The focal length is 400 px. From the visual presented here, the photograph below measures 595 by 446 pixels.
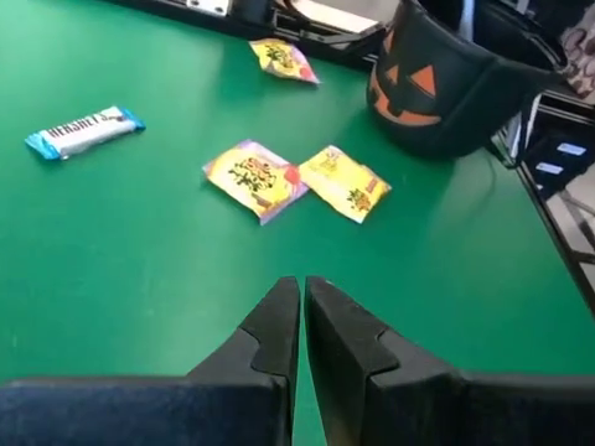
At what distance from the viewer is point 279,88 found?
0.47m

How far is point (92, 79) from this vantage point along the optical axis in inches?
14.88

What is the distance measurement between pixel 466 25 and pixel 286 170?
0.844ft

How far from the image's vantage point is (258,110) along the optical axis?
1.409 ft

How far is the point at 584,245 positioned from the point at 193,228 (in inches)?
89.63

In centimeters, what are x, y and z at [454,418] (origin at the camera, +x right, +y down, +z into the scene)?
(1.5, 1.8, 3.9)

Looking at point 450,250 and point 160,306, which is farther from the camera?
point 450,250

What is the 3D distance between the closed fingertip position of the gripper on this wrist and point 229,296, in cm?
18.6

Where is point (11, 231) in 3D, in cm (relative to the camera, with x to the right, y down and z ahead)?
(-19.7, 0.6, 26.1)

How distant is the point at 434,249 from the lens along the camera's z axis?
1.259 feet

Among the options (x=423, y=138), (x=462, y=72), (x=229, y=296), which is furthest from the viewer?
(x=423, y=138)

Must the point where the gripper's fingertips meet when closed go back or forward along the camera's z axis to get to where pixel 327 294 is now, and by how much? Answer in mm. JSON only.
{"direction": "back", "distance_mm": 17}

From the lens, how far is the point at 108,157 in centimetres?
32.6

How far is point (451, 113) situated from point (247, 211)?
0.22 meters

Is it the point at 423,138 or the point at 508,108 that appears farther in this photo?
the point at 423,138

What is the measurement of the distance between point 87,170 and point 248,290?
0.534ft

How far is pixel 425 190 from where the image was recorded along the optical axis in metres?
0.44

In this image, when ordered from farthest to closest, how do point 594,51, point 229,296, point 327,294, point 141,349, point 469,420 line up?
point 594,51
point 229,296
point 141,349
point 327,294
point 469,420

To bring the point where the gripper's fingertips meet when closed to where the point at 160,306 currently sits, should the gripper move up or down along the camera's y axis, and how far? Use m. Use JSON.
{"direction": "down", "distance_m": 0.037}

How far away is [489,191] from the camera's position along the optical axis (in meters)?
0.47

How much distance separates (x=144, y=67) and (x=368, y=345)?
42.9 cm

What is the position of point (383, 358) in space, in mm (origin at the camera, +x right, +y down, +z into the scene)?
(13, 21, 63)

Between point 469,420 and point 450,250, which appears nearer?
point 469,420

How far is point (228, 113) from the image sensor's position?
411 mm

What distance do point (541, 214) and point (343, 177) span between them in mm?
250

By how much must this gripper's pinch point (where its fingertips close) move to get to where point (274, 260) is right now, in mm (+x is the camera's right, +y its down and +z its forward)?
(-21, 10, 208)

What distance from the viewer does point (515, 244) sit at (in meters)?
0.43
